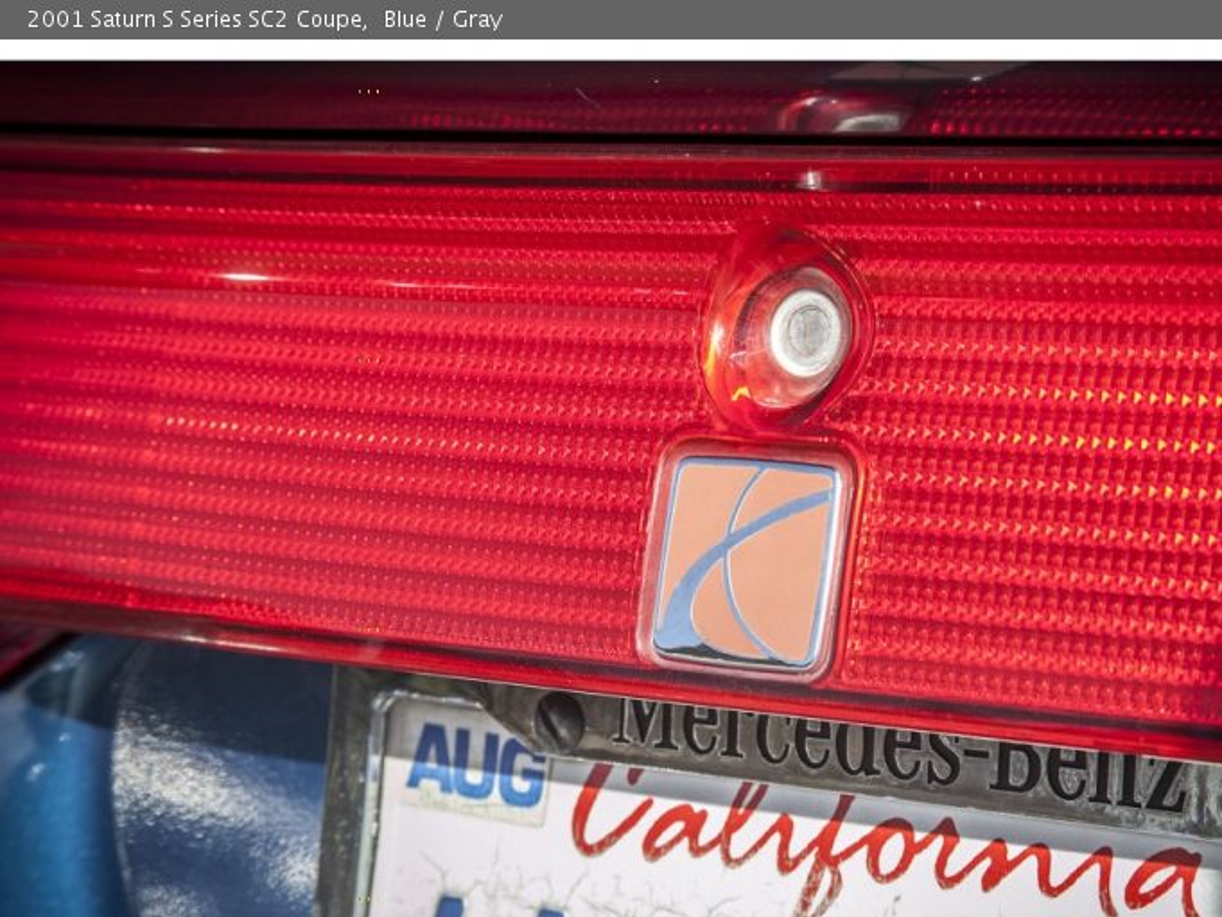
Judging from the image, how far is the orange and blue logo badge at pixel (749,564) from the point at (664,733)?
12.6 centimeters

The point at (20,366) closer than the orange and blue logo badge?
No

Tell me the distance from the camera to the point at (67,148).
71.6 centimeters

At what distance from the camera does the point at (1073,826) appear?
71.6 centimeters

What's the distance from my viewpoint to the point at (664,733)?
75.4 centimeters

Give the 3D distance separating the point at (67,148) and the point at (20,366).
6.8 centimeters

